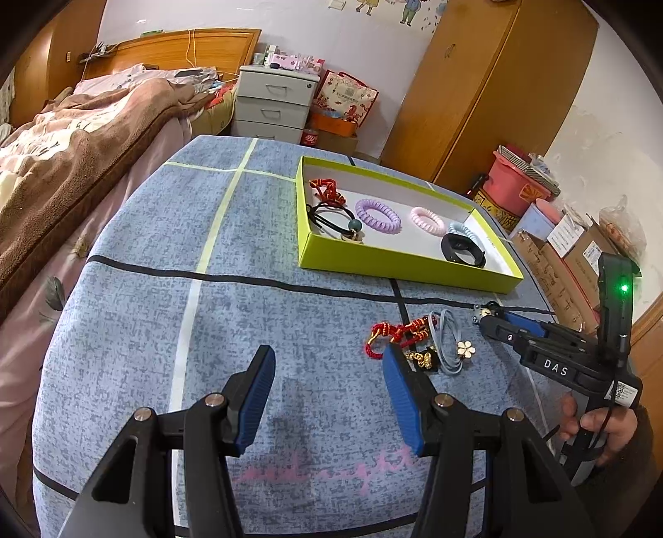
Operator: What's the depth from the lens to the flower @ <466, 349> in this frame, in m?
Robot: Around 0.174 m.
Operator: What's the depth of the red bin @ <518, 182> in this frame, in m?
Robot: Around 0.798 m.
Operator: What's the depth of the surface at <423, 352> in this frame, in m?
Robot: Around 0.170 m.
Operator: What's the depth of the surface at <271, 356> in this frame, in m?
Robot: Around 0.112 m.
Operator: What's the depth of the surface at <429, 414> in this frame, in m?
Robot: Around 0.071 m.
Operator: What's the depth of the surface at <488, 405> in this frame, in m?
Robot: Around 0.161 m.
